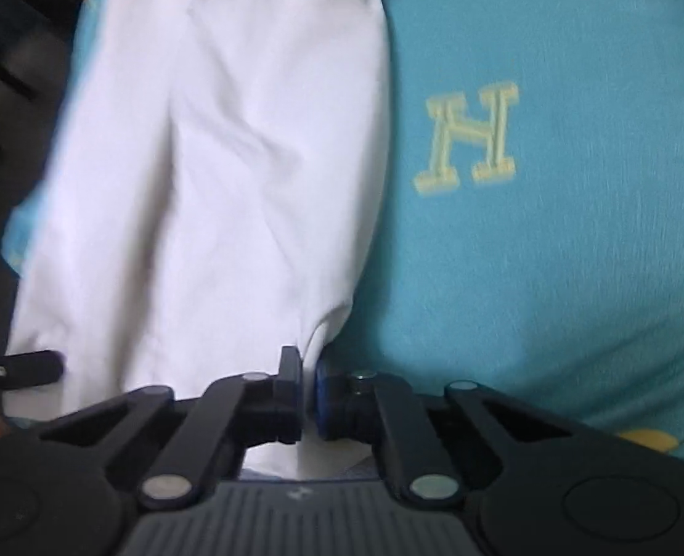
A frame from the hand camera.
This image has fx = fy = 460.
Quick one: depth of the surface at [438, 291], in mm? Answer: Estimated at 178 mm.
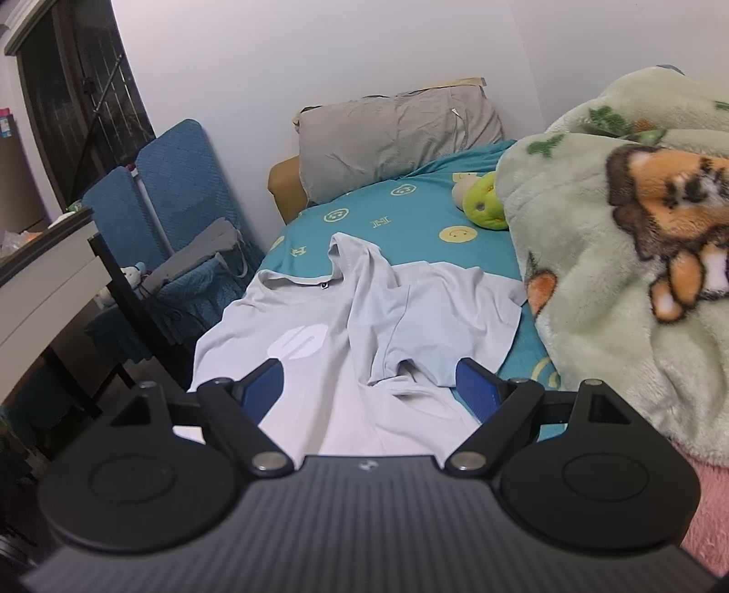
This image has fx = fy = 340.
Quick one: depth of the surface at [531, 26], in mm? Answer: Estimated at 868 mm.
